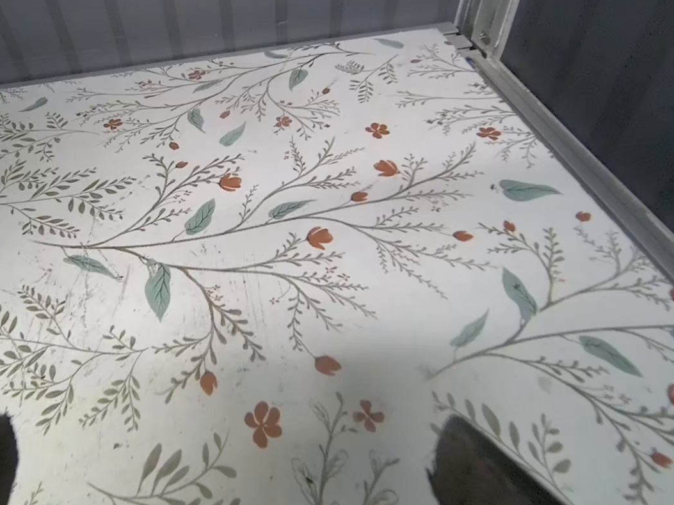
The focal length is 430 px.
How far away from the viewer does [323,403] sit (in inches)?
8.20

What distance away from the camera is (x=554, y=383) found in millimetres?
228

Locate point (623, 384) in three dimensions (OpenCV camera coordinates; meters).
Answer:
(0.116, 0.050, 0.231)

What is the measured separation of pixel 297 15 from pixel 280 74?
0.307ft

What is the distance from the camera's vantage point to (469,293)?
0.25m

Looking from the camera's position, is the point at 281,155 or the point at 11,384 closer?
the point at 11,384

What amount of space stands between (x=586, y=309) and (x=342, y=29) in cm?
33.1

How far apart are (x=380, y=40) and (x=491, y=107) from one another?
12.6 cm

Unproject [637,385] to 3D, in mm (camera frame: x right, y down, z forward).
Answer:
(122, 50, 232)

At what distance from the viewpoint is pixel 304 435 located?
0.652 feet

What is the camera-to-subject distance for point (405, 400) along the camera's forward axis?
21.4 cm

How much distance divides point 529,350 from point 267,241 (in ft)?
0.45

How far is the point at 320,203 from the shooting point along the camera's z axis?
0.925 feet

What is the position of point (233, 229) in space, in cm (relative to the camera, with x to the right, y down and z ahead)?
(-6.5, -1.3, 26.2)

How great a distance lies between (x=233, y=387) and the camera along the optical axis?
0.21 meters

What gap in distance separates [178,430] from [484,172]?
0.775ft

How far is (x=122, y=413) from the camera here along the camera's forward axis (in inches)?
7.54

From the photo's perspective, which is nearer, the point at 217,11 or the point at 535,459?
the point at 535,459

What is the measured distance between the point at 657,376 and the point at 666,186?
0.16m

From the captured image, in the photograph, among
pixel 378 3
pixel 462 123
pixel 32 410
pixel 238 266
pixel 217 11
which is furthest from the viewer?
pixel 378 3

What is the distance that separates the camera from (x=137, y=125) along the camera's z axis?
1.043 ft

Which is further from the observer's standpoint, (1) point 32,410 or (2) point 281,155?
(2) point 281,155

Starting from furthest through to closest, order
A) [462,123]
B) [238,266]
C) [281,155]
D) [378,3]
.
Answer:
[378,3] > [462,123] > [281,155] > [238,266]
